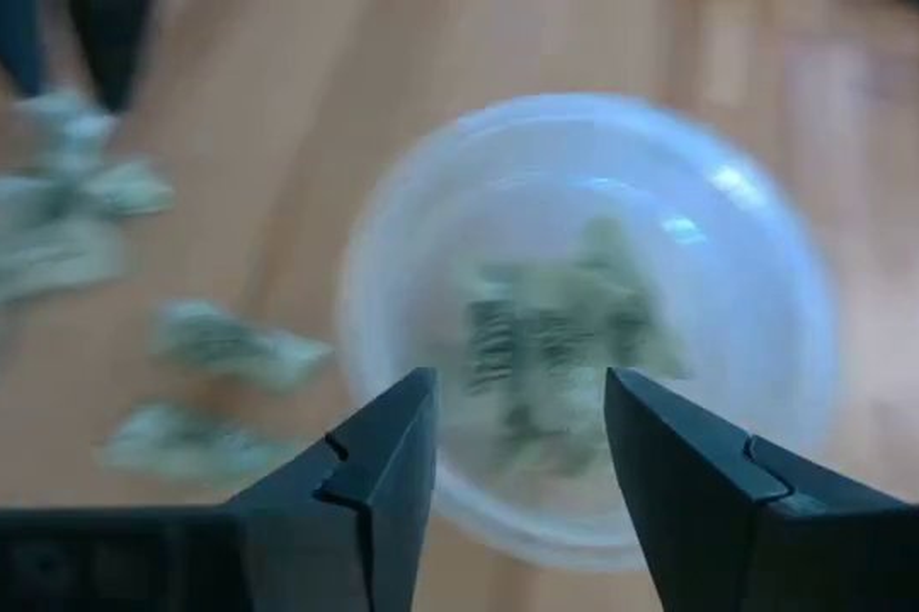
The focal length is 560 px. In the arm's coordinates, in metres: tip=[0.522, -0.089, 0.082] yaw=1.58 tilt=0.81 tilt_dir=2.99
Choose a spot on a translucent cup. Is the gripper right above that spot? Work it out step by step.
Translucent cup: at (741, 323)
Where the gripper would land: (478, 457)
Offset right in the picture: about 0.068 m
Offset up in the picture: about 0.031 m
Picture right, in the arm's axes = (cos(yaw), sin(yaw)) = (cos(1.58), sin(1.58)) = (-0.009, 1.000)
Picture up, in the arm's axes = (-sin(yaw), cos(yaw)) = (-1.000, -0.009)
Move = offset right * picture right + offset up * picture up = 0.068 * (-0.009, 1.000) + 0.031 * (-1.000, -0.009) = (-0.032, 0.068) m
New position = tip + move = (0.522, -0.089) + (-0.032, 0.068) = (0.490, -0.021) m
Distance to move = sqrt((-0.032)^2 + 0.068^2) = 0.075 m
Lined up (within 0.02 m)? 0.075 >= 0.02, so no
